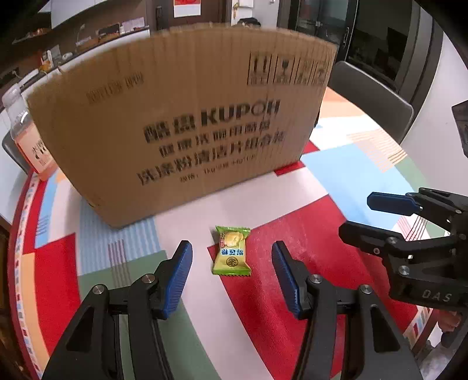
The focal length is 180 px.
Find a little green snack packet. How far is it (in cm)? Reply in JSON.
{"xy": [232, 250], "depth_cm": 14.1}
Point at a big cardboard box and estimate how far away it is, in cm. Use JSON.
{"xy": [187, 117], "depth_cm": 10.3}
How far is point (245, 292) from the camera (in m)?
0.134
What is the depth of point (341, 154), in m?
0.242
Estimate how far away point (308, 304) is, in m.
0.060
